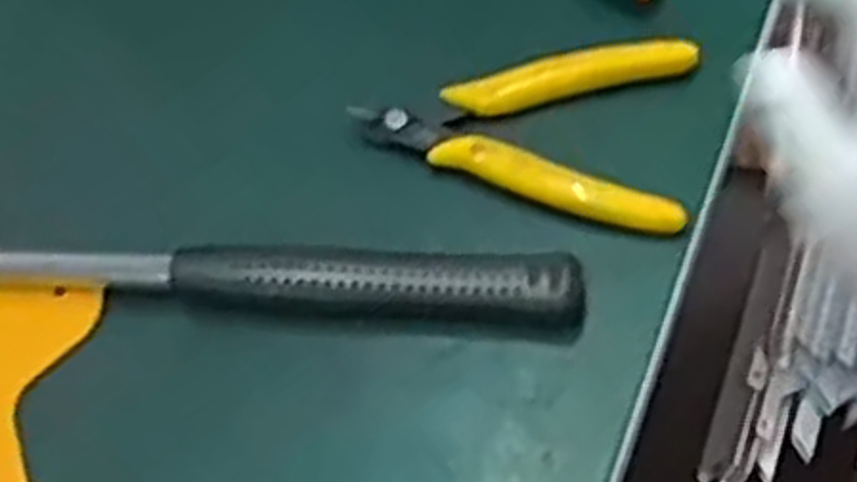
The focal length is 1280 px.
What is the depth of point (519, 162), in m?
0.452
